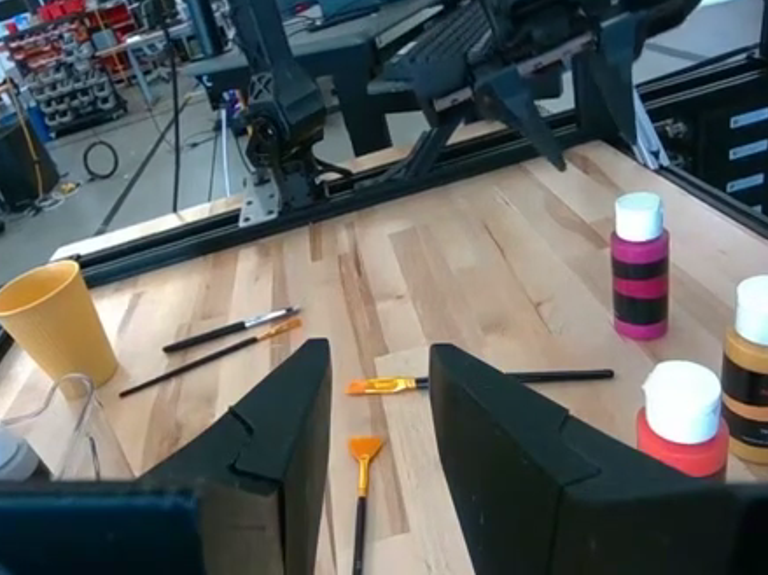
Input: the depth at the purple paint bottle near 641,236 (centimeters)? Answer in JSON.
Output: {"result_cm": 38.3}
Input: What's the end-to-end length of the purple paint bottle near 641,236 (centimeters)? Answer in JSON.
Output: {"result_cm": 10.6}
